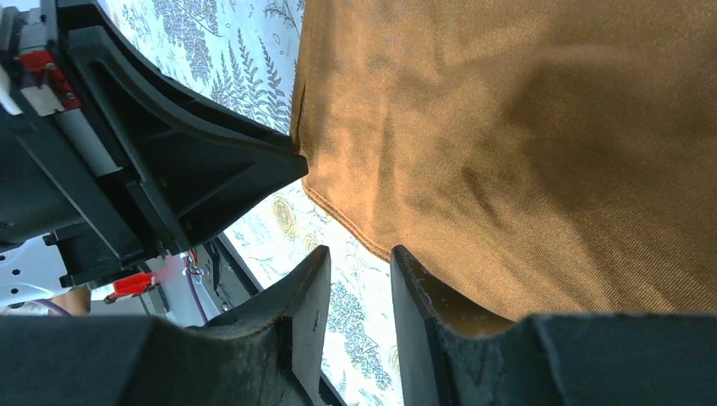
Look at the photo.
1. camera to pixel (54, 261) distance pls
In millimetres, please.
379 mm
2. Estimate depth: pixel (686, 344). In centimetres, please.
3 cm
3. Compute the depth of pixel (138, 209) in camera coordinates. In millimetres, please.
159 mm
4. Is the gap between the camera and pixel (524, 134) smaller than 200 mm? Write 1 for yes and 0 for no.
1
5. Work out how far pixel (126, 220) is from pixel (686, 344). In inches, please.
7 in
